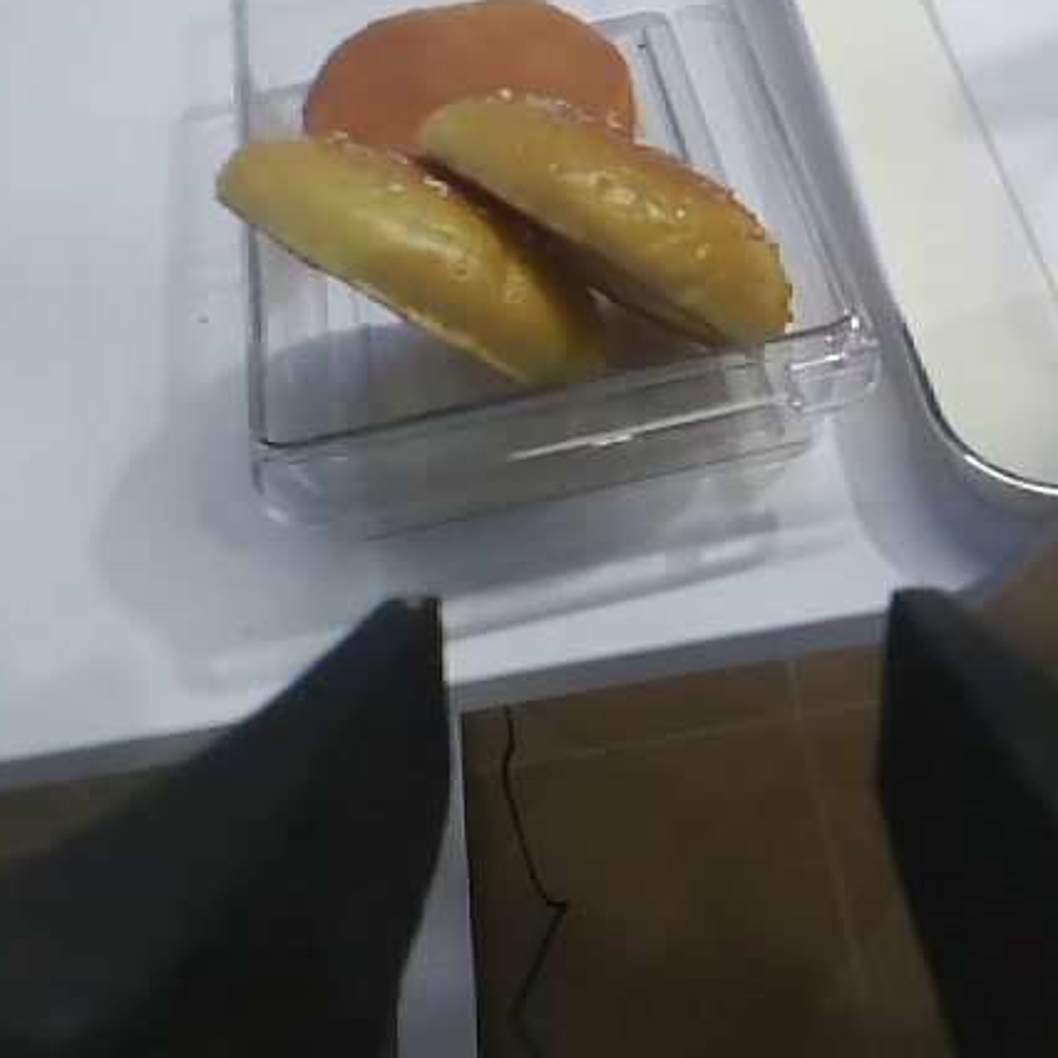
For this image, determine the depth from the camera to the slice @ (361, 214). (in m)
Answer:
About 0.241 meters.
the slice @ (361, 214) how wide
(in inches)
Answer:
I'd put it at 1.1 inches.
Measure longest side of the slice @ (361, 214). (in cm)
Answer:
I'd guess 8.6 centimeters.
